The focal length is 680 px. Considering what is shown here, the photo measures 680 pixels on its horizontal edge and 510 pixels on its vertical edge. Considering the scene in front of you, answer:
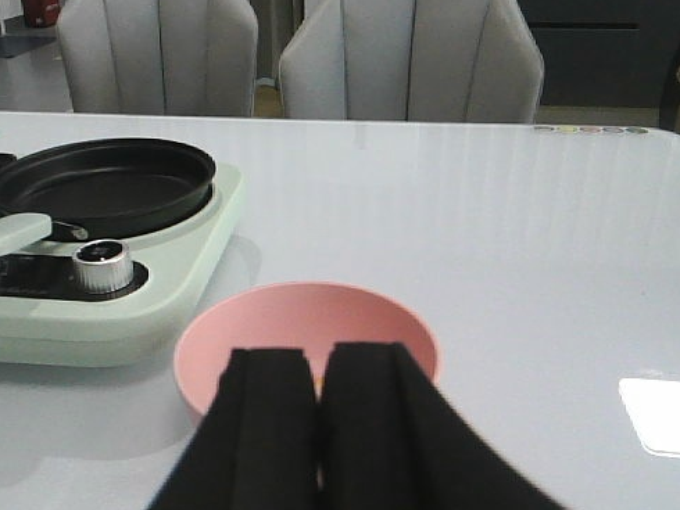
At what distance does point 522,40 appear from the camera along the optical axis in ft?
3.902

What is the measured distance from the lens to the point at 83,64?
5.365ft

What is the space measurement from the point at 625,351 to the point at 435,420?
15.59 inches

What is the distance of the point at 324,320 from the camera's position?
39.3 cm

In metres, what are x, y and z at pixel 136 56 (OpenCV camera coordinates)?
(-0.527, -0.516, 1.724)

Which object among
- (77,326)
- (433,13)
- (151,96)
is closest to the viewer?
(77,326)

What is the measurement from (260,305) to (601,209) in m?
0.392

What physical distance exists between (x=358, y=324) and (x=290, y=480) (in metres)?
0.306

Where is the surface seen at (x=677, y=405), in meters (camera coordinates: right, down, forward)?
(0.188, 0.083, 0.403)

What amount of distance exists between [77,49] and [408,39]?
2.740 ft

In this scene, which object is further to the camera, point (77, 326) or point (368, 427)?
point (77, 326)

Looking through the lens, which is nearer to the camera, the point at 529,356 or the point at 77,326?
the point at 77,326

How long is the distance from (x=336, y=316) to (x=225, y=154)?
1.408ft

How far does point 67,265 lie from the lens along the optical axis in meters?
0.411

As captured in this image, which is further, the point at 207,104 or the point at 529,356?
the point at 207,104

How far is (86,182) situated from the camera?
0.544 m

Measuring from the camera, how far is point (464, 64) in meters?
1.276

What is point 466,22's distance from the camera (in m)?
1.265

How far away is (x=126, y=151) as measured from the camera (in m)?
0.567

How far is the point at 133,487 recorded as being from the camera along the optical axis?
34.1 cm

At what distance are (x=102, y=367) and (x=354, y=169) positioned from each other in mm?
391

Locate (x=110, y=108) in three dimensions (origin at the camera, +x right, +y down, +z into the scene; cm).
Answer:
(-59.1, -37.6, 171.4)

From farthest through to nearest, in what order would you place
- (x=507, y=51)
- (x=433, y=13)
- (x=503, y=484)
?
(x=433, y=13), (x=507, y=51), (x=503, y=484)
